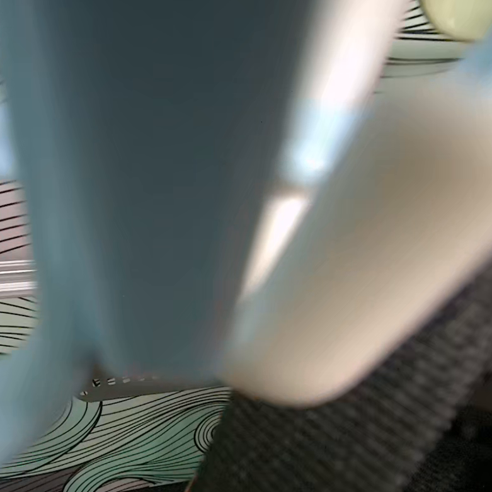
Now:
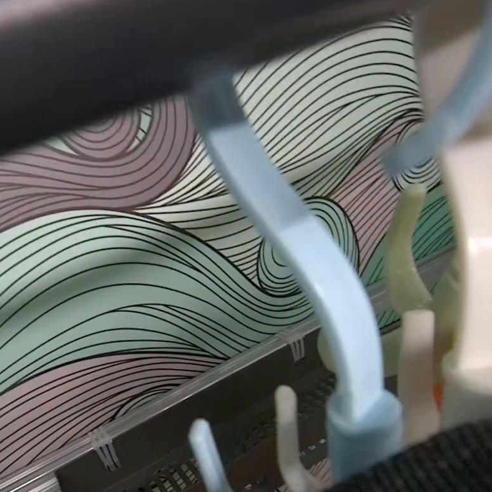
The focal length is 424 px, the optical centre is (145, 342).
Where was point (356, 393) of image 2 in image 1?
moved
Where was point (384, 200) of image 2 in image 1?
out of view
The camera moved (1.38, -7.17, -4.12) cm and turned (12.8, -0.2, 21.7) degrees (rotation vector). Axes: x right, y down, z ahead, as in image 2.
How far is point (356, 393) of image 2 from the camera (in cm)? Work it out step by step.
In image 1: it moved, so can't triangulate
Estimated depth ≈ 7.6 cm
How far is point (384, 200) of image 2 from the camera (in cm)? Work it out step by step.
In image 1: out of view, so can't triangulate
Estimated depth ≈ 59.7 cm
